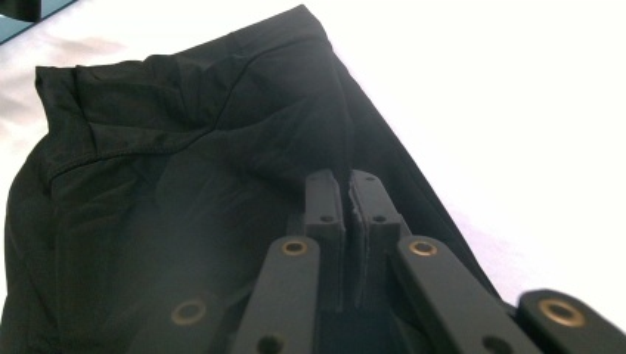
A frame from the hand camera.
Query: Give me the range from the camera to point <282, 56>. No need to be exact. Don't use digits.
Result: Nineteen centimetres
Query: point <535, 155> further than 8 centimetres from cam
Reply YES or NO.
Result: YES
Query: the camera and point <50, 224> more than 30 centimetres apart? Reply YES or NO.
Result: NO
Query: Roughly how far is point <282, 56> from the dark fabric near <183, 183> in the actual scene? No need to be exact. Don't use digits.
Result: Nine centimetres
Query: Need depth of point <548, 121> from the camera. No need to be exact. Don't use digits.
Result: Seventeen centimetres
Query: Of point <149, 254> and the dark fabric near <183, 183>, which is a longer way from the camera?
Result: The dark fabric near <183, 183>
